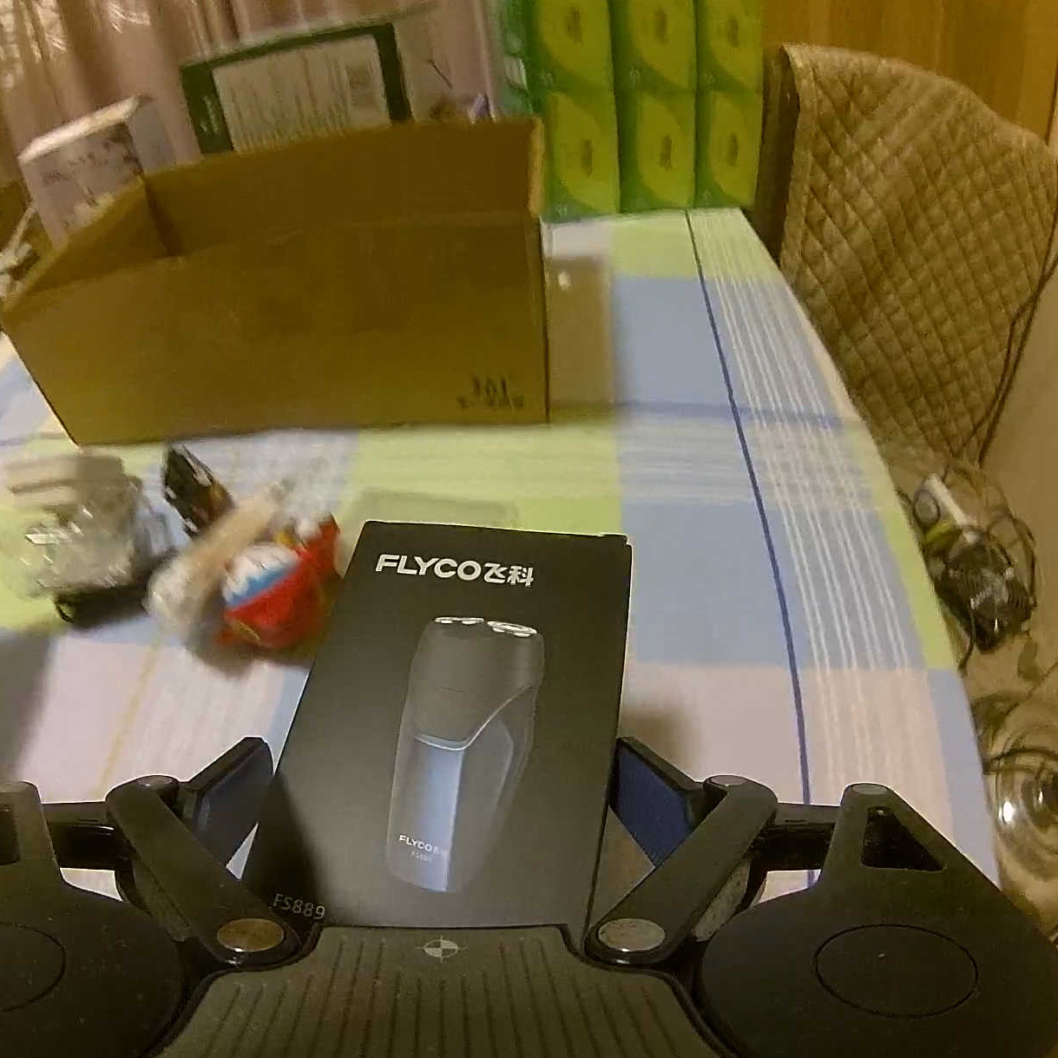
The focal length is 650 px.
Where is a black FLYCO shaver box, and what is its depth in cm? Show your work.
Pixel: (477, 653)
Edge pixels: (296, 713), (613, 748)
Size in the image = sqrt((613 - 296)**2 + (748 - 713)**2) = 319 px
Physical size ~ 6.8 cm
Distance from the camera = focal length * physical size / size in the image = 650 * 6.8 / 319 = 13.9 cm
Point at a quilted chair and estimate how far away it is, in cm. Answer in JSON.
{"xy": [911, 253], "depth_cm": 53.0}
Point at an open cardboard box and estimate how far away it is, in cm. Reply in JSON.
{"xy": [304, 340], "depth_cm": 32.3}
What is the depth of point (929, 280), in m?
0.546
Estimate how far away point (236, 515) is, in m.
0.277
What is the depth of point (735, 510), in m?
0.305
